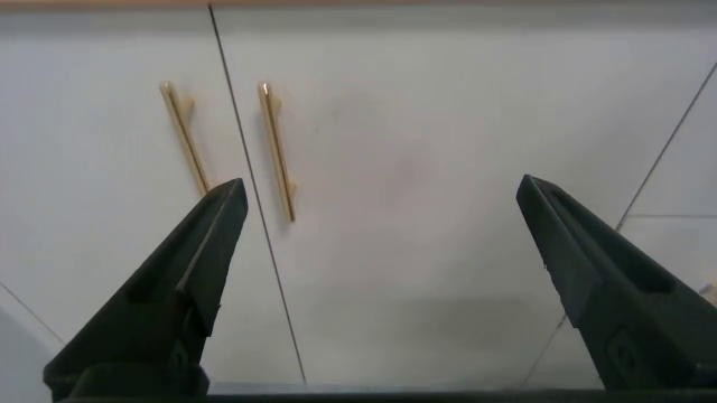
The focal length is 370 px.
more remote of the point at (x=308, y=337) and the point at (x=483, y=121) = point at (x=308, y=337)
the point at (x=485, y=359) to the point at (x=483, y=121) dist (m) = 0.48
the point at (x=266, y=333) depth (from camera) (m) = 0.60
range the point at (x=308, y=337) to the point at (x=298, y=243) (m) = 0.24
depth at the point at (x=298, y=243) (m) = 0.46
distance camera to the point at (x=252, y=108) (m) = 0.34
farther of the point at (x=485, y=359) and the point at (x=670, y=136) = point at (x=485, y=359)
